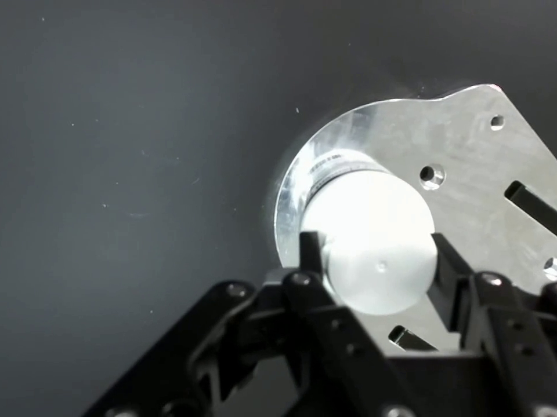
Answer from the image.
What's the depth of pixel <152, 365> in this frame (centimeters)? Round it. ~9 centimeters.
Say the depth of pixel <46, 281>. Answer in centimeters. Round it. ~28 centimeters.
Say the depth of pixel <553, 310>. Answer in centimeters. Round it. ~11 centimeters.
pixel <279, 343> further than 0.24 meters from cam No.
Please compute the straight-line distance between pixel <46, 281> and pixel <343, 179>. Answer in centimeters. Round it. ~21 centimeters.
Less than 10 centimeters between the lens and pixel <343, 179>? No.
